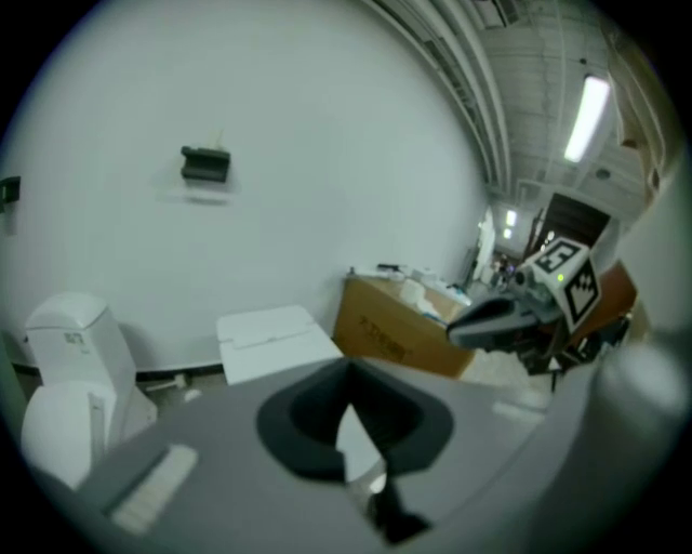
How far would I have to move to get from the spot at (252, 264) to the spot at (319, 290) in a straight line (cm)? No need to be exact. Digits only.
43
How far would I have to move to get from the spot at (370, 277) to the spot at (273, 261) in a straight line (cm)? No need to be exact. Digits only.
59
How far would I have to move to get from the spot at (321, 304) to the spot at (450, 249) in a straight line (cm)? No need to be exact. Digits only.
213
